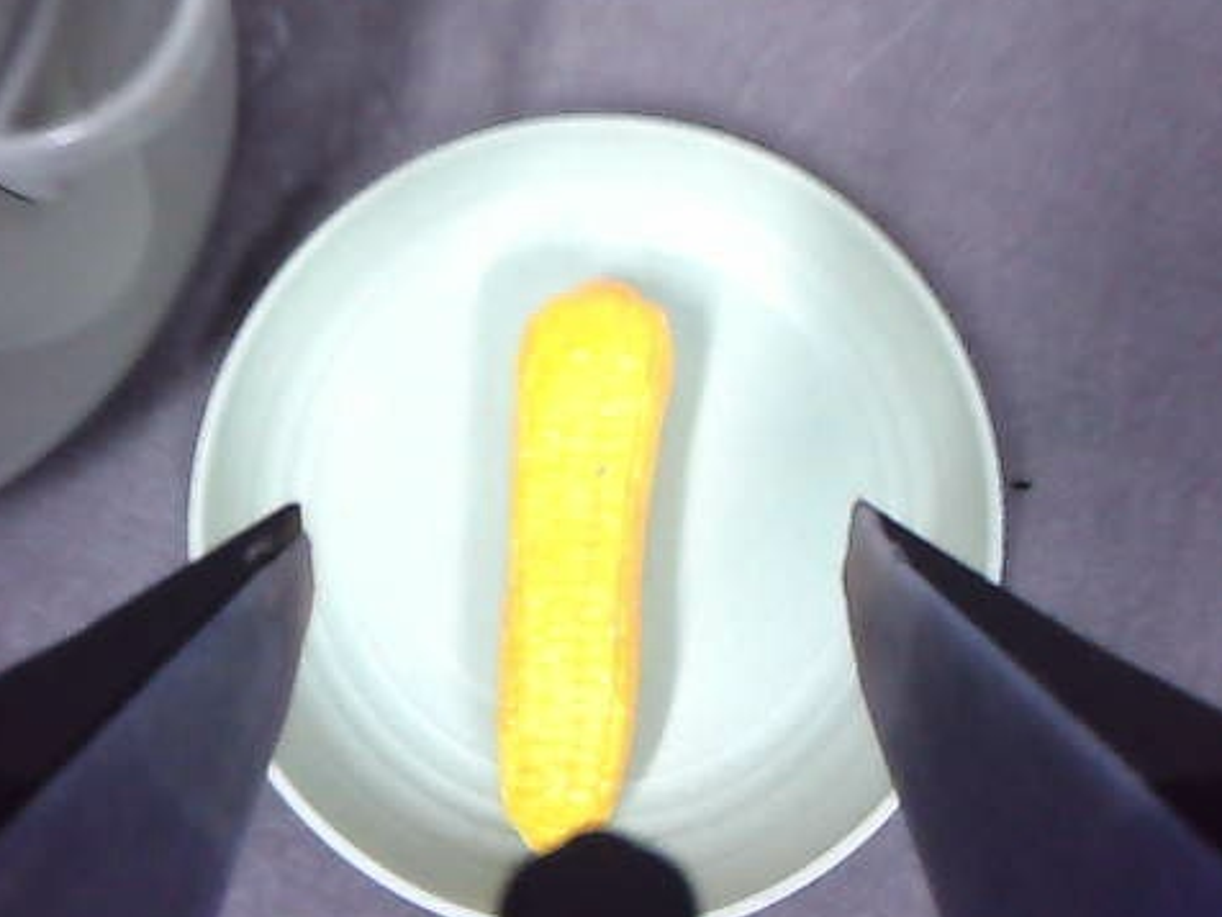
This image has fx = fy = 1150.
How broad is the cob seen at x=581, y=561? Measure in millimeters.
33 millimeters
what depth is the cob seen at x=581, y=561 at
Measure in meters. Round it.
0.27 meters
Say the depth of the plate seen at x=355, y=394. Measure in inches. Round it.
12 inches
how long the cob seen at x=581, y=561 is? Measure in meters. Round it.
0.13 meters
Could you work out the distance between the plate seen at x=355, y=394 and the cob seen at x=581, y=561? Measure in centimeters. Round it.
9 centimeters
